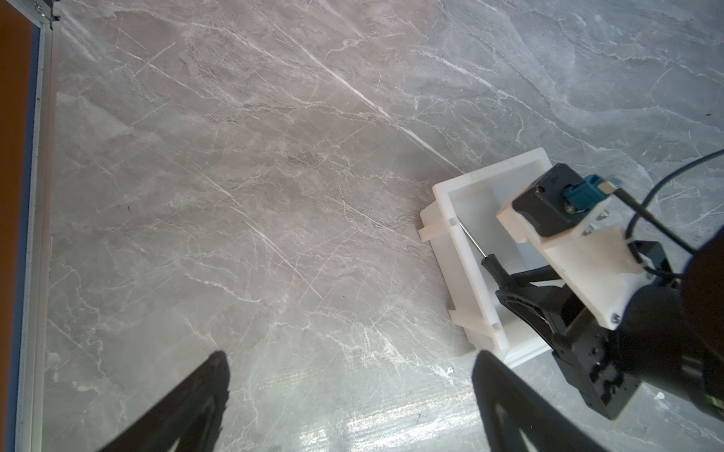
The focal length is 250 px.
If the gripper moves 230 millimeters in the direction it points, is it still short of the white bin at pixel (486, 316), or not? (yes/no) -> No
hmm, the white bin... left of my hand or right? Reply in plain English. -> Relative to the end effector, the white bin falls on the right.
